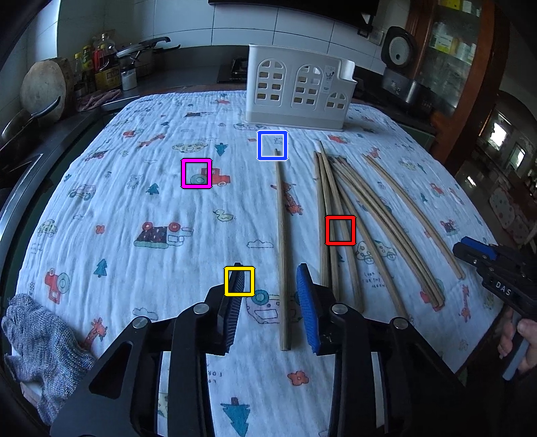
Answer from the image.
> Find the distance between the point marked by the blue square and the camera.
About 28.5cm.
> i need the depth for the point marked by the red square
About 19.6cm.
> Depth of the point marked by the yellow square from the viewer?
About 10.5cm.
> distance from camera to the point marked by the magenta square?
About 22.6cm.
